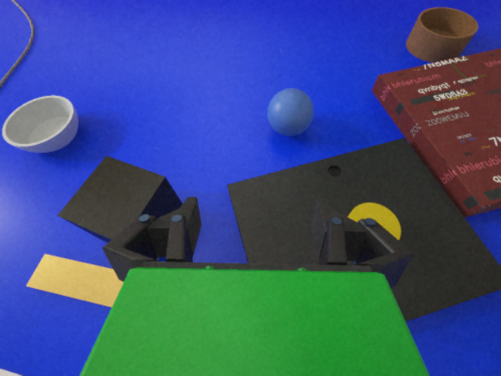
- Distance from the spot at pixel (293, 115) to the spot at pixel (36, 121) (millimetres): 267 mm
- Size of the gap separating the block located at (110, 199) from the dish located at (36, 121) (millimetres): 89 mm
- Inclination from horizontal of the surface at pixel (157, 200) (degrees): 89 deg
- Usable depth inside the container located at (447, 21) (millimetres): 23 mm
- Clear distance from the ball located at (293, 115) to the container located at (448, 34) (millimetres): 167 mm
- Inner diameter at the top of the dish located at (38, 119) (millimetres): 60 mm
